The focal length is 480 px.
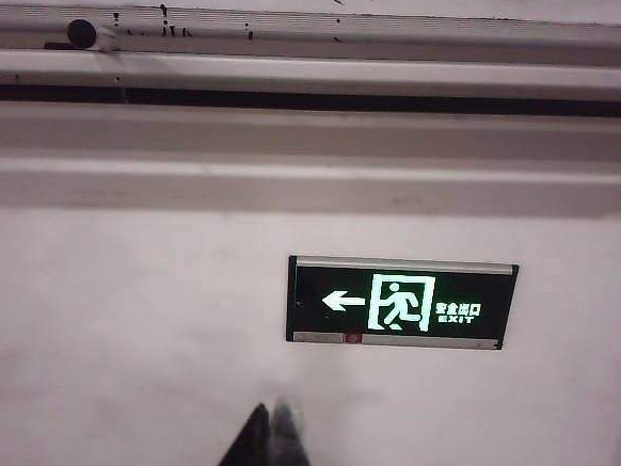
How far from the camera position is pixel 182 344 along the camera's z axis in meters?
0.456

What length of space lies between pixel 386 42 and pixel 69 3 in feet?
0.800

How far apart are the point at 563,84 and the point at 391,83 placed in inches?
4.72

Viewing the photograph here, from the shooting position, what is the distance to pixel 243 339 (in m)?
0.453

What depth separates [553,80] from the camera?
0.337 meters

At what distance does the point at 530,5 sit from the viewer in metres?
0.369

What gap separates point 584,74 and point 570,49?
3.6 cm

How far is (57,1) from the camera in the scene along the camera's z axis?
0.371 metres

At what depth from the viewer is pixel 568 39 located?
0.363 meters

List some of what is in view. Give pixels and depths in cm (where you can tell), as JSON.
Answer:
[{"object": "marker", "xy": [79, 34]}, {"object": "exit sign", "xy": [401, 301]}, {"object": "tray", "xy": [391, 67], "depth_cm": 33.2}]

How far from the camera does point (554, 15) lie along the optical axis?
1.218ft

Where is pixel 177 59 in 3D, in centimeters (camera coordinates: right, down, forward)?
(-8.9, -11.6, 32.5)

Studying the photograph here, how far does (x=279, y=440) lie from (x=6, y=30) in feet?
1.358

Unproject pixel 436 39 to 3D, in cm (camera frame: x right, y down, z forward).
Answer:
(9.5, -14.5, 36.6)

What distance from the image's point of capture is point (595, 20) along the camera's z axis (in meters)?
0.370
